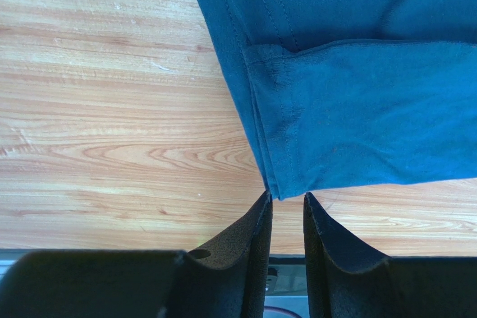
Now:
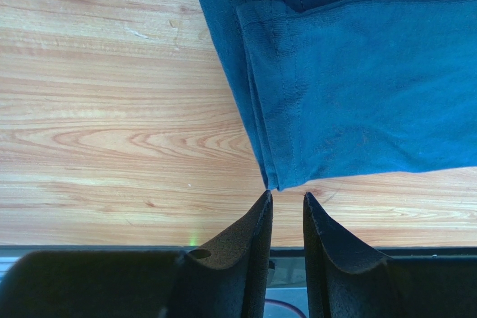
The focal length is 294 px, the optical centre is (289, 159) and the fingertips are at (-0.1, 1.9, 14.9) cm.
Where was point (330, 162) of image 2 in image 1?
[325, 175]
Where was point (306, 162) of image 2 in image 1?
[304, 175]
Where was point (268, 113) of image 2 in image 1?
[269, 133]
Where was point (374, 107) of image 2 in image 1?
[362, 127]
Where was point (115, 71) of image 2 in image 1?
[140, 96]
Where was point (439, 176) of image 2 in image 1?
[428, 188]
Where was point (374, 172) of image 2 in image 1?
[366, 184]
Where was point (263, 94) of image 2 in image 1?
[264, 116]
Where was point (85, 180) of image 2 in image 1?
[107, 189]
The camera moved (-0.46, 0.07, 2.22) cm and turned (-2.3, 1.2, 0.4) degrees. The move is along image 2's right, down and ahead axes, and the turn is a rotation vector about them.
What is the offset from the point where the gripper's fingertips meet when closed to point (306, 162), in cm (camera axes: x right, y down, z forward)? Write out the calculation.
Same point in image 1: (304, 175)
Lens distortion: small
Without the rotation = (304, 175) rotated by (2.3, -1.2, -0.4) degrees = (298, 163)
Parallax in x = 298 - 306 = -8 px, too small to triangulate
Depth by eye ≈ 18.9 cm
Right of the camera = (x - centre x) × depth / focal length = (306 - 289) × 18.9 / 294 = 1.1 cm
Down from the camera = (y - centre y) × depth / focal length = (162 - 159) × 18.9 / 294 = 0.2 cm
From the fingertips = (right, down, depth) - fingertips = (1.1, 0.2, 18.9) - (-0.1, 1.9, 14.9) = (1.2, -1.7, 4.0) cm
If I closed now, would that point be between the fingertips? no
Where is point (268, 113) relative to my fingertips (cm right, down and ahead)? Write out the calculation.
Same point in image 1: (269, 133)
Lens distortion: small
Without the rotation = (269, 133) rotated by (2.3, -1.2, -0.4) degrees = (262, 121)
Parallax in y = 121 - 113 = 8 px, too small to triangulate
Depth by eye ≈ 15.1 cm
Right of the camera = (x - centre x) × depth / focal length = (268 - 289) × 15.1 / 294 = -1.1 cm
Down from the camera = (y - centre y) × depth / focal length = (113 - 159) × 15.1 / 294 = -2.4 cm
From the fingertips = (right, down, depth) - fingertips = (-1.1, -2.4, 15.1) - (-0.1, 1.9, 14.9) = (-1.0, -4.3, 0.2) cm
If I closed now, would that point be between the fingertips? no
